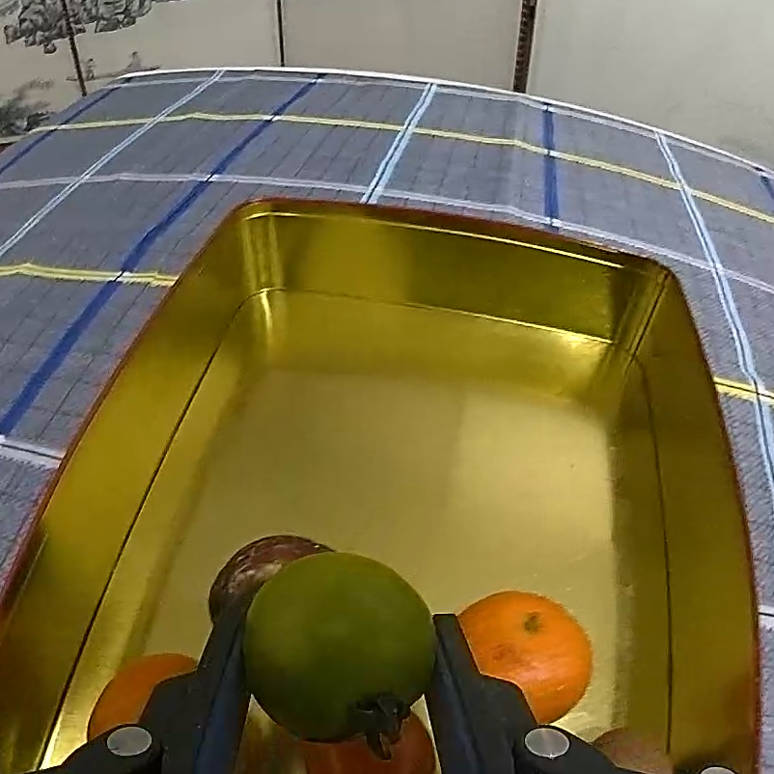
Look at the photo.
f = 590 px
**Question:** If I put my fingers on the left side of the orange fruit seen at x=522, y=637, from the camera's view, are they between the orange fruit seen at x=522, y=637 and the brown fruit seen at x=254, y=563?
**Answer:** Yes

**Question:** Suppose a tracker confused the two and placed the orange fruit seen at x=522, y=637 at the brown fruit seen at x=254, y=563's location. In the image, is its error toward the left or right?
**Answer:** Left

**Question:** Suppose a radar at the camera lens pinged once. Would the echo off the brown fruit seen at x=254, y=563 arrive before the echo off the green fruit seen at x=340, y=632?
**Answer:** No

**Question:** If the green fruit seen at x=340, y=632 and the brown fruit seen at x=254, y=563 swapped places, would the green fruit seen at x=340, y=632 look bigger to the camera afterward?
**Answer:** No

